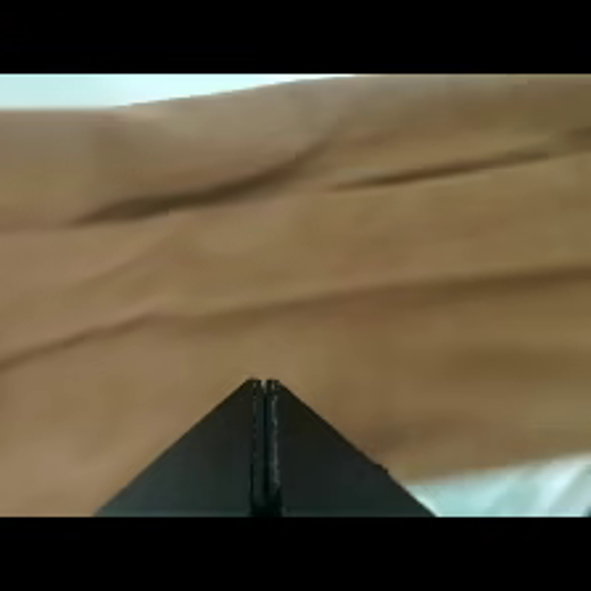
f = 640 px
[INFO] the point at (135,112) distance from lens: 26.6 centimetres
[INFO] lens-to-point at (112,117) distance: 26.1 centimetres
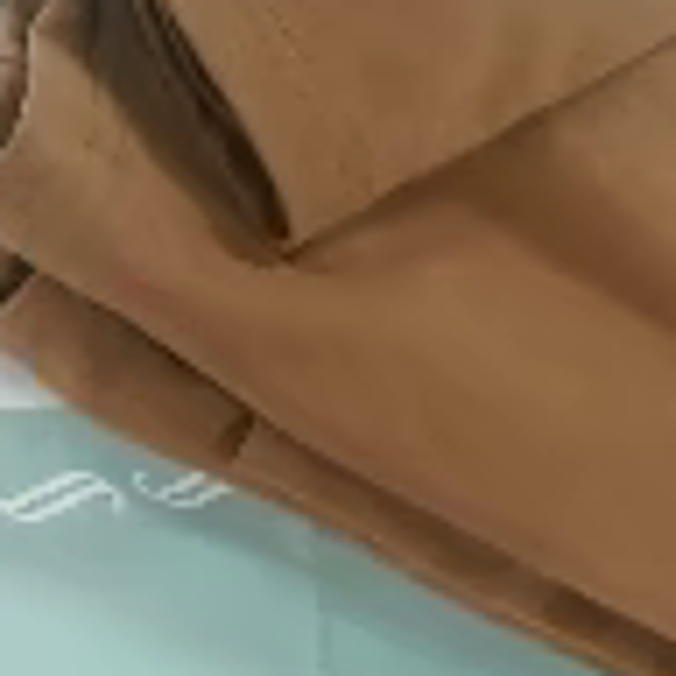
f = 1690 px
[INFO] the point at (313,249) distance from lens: 36.9 centimetres
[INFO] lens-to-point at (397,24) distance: 37.6 centimetres
